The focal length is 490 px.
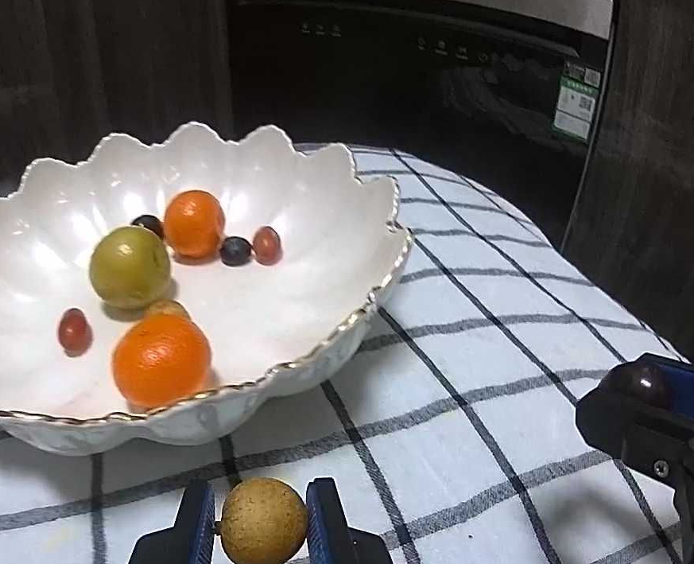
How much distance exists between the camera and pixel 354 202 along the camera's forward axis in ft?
0.99

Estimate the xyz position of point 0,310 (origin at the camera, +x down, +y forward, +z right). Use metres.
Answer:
(0.010, 0.246, -0.211)

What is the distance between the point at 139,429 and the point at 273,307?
13.9cm

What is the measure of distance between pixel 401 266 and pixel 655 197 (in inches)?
16.87

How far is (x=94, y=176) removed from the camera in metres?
0.33

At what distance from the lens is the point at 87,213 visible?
12.78 inches

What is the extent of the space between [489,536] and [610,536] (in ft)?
0.21

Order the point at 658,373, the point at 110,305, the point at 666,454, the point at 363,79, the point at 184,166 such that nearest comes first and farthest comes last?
the point at 666,454 < the point at 658,373 < the point at 110,305 < the point at 184,166 < the point at 363,79

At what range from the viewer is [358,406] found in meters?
0.23

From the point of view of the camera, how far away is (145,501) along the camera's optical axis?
179 millimetres

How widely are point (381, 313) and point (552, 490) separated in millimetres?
143

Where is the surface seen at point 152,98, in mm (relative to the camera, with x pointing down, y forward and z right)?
(-322, 738, -309)

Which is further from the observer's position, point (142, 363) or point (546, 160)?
point (546, 160)

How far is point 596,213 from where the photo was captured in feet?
1.75

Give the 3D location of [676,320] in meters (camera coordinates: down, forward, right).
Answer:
(0.025, 0.506, 0.411)

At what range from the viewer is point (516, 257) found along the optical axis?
0.35 metres

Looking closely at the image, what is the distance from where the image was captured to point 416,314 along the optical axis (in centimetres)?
29.5

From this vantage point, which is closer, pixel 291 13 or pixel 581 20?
pixel 581 20

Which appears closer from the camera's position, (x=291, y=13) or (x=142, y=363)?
(x=142, y=363)

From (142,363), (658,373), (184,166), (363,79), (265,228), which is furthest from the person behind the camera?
(363,79)

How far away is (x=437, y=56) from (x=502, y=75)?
8.8cm

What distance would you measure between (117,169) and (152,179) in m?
0.03

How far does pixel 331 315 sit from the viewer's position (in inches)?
10.42
